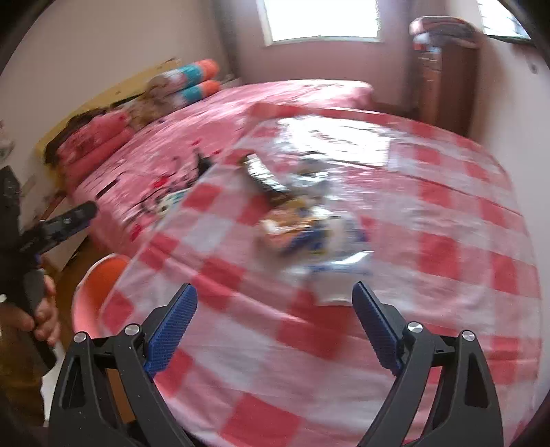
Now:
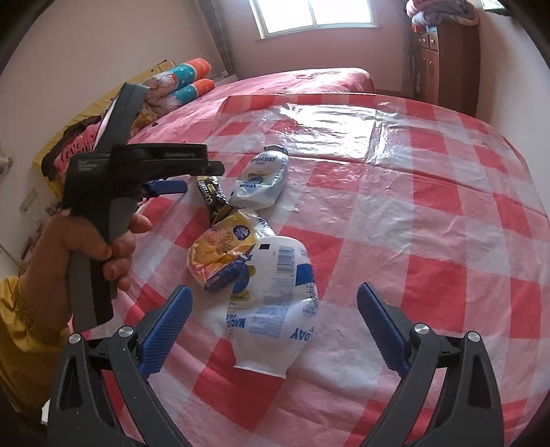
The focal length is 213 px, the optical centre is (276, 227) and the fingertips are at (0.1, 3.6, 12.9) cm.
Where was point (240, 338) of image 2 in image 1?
[324, 280]
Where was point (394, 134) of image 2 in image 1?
[403, 149]
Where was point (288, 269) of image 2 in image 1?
[354, 232]
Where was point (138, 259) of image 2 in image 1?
[193, 236]
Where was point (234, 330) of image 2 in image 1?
[317, 275]
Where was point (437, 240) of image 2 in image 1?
[437, 224]
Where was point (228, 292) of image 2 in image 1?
[299, 254]
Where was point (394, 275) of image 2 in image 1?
[411, 243]
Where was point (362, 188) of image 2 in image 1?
[384, 187]
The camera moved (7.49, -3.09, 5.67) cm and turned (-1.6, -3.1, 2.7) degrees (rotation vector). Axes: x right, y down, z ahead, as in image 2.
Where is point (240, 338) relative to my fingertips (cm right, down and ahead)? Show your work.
Same point in image 1: (324, 280)
Lens distortion: too large to triangulate
Estimated depth ~ 11.6 cm
Right of the camera ~ -2.2 cm
Down from the camera ~ 6.8 cm
From the fingertips = (right, down, depth) - fingertips = (-2.2, 6.8, 11.6) - (0.1, 3.6, 12.9) = (-2.3, 3.2, -1.3) cm
Would the fingertips close on that exact spot? no
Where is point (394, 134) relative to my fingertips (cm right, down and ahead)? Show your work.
Same point in image 1: (403, 149)
Lens distortion: too large to triangulate
Estimated depth ~ 24.7 cm
Right of the camera ~ 16.7 cm
Down from the camera ~ -13.3 cm
From the fingertips = (right, down, depth) - fingertips = (16.7, -13.3, 24.7) - (0.1, 3.6, 12.9) = (16.6, -16.9, 11.8) cm
Would the fingertips close on that exact spot? no
